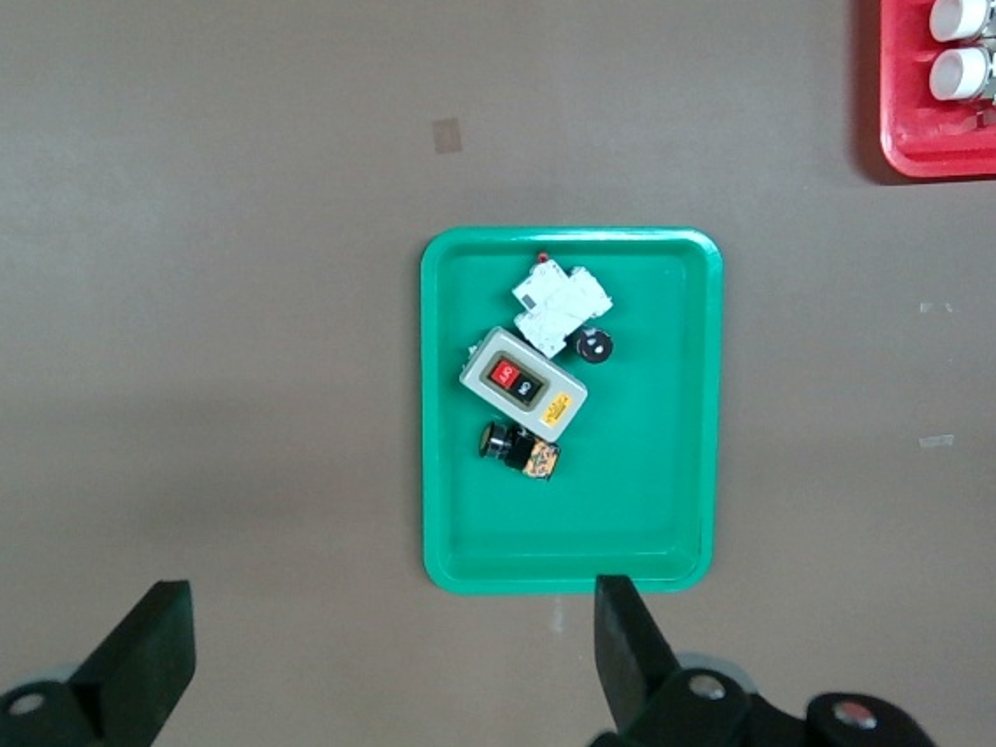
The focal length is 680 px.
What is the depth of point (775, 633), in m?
0.646
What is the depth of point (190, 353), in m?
0.617
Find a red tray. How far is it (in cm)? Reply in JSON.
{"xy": [931, 137], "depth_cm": 60.2}
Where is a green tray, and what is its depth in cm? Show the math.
Location: (628, 502)
Edge pixels: (571, 228), (571, 591)
Span in the image = 591 − 228 = 363 px
Actual span ≈ 32.8 cm
Depth = focal length × actual span / span in the image = 680 × 32.8 / 363 = 61.4 cm
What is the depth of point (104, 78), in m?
0.592
